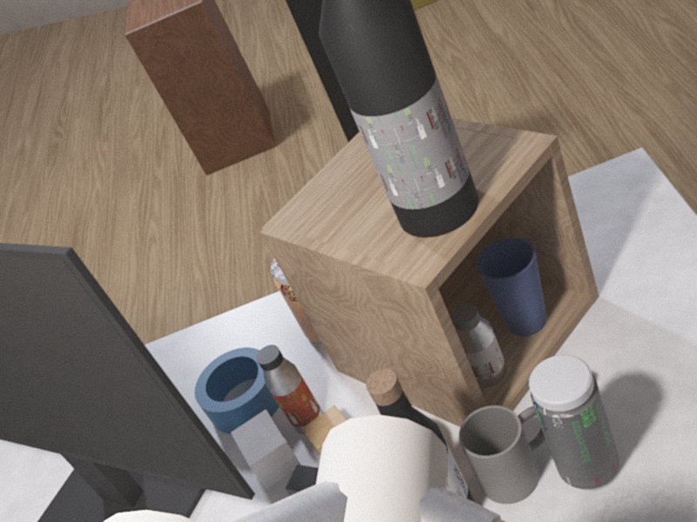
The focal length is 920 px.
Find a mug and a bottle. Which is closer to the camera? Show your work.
Mug: pixel (508, 466), depth ≈ 93.5 cm
Bottle: pixel (288, 387), depth ≈ 109.7 cm
Compare the depths: 93.5 < 109.7
Answer: mug
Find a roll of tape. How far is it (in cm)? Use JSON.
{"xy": [226, 381], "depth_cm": 124.7}
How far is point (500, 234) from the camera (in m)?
1.163
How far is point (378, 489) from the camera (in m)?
0.552
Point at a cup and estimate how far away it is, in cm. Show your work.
Location: (517, 289)
Edge pixels: (497, 241), (541, 329)
Apparent size = √((541 - 497)² + (329 - 241)²) = 98 px
Actual size ≈ 12.1 cm
Depth = focal length × actual size / apparent size = 920 × 12.1 / 98 = 113.6 cm
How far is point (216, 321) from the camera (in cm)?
137.8
